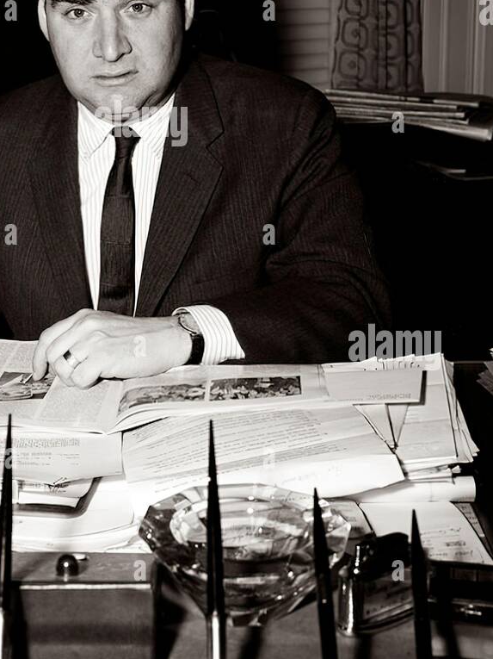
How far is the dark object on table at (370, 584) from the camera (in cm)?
80.9
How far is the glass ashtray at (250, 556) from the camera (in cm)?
86.9
